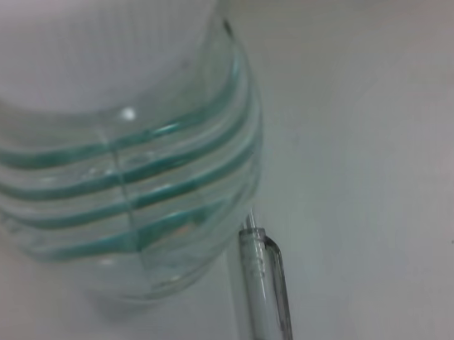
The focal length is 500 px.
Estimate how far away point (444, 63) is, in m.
0.227
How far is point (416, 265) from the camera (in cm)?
20.8
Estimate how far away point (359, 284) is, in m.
0.206
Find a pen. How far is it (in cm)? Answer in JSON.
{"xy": [262, 260], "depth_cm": 20.8}
